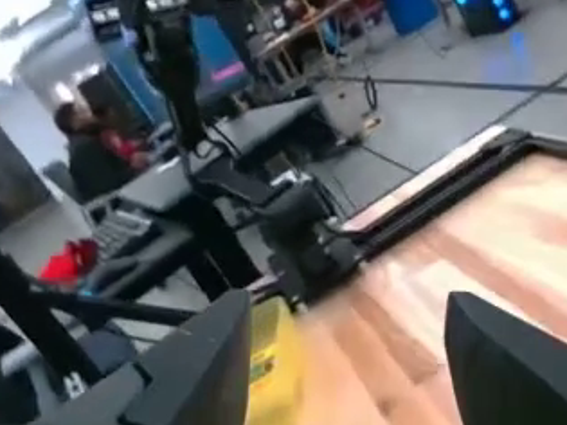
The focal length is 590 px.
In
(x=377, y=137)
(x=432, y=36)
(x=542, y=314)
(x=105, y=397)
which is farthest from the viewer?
(x=432, y=36)

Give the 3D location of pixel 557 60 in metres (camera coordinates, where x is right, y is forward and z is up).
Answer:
(1.754, 3.701, 0.974)

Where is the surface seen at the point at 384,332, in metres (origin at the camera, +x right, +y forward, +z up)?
(0.121, 0.698, -0.143)

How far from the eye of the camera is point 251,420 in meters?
0.646

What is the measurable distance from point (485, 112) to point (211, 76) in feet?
9.100

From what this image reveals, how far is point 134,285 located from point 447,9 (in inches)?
217.82

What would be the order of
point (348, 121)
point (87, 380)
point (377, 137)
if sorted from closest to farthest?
point (87, 380) < point (377, 137) < point (348, 121)

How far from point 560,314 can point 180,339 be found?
56.2cm

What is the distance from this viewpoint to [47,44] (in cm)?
492.0

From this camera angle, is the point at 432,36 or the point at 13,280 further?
the point at 432,36

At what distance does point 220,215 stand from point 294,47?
489.5 centimetres

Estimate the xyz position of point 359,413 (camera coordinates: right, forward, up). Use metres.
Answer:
(0.078, 0.600, -0.207)

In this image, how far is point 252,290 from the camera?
38.97 inches

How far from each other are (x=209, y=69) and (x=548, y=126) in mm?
2334

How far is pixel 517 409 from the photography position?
0.076m

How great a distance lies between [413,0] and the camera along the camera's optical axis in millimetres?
6047

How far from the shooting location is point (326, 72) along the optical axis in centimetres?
615.7

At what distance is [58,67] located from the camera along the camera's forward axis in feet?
16.347

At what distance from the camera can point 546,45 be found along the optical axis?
402.8cm

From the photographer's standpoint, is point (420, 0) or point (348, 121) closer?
point (348, 121)

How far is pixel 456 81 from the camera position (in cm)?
444.5

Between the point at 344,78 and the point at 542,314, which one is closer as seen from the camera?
the point at 542,314

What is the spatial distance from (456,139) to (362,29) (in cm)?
305.5
